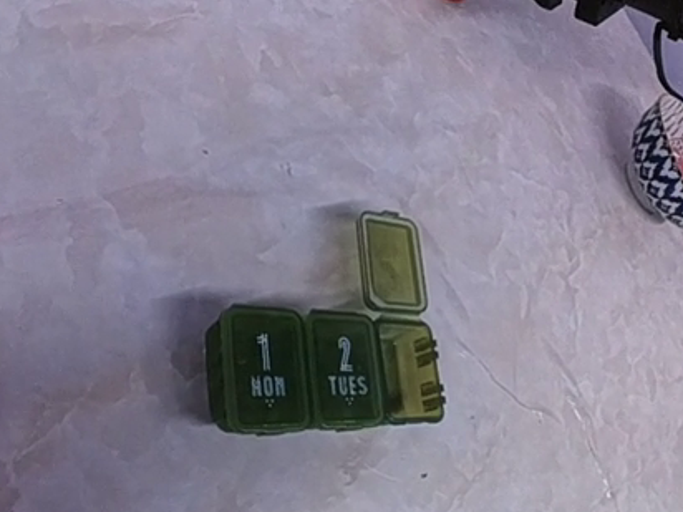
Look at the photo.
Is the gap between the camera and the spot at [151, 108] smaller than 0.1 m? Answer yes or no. no
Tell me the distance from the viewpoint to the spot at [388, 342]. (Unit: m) approximately 0.212 m
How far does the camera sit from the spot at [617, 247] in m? approximately 0.374 m
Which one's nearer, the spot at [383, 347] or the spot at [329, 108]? the spot at [383, 347]
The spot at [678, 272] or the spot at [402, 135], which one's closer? the spot at [402, 135]
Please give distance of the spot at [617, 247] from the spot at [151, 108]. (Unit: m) approximately 0.311 m
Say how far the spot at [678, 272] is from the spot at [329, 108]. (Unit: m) approximately 0.328 m
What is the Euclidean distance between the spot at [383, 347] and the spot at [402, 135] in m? approximately 0.125 m
